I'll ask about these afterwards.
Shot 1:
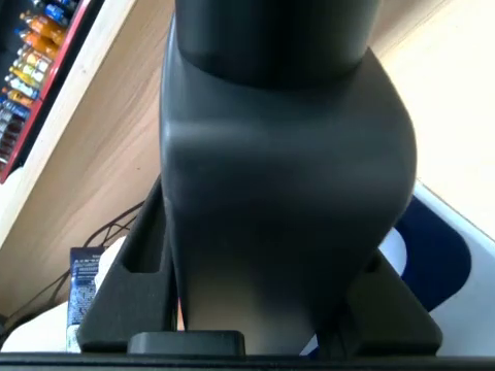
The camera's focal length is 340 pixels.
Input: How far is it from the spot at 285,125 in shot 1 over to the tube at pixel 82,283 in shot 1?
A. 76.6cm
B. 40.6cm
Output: B
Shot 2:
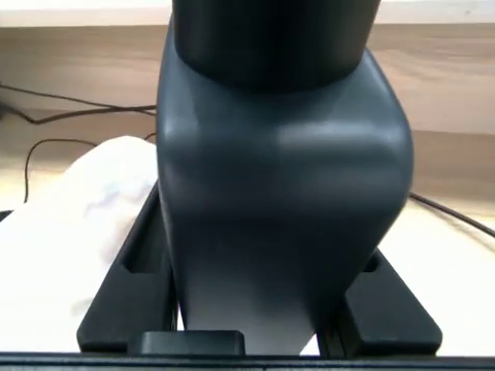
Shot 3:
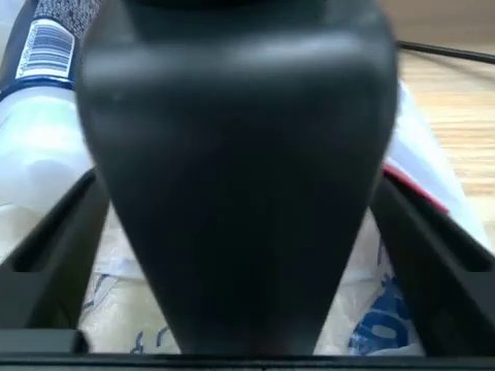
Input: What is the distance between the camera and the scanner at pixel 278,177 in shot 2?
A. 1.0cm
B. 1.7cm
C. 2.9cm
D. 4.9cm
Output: D
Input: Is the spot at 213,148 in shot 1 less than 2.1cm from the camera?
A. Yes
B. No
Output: B
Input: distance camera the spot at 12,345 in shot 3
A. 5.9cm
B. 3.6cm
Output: A
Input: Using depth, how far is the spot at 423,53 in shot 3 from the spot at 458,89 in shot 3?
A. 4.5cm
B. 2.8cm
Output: A
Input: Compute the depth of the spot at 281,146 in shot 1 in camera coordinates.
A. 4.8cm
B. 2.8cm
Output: A
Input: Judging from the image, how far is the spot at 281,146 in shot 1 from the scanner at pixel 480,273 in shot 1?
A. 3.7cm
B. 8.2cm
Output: B
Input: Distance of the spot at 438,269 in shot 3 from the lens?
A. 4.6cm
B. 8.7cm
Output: B
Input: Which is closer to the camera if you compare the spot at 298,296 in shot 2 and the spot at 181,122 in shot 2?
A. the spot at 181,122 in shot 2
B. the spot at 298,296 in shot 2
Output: A
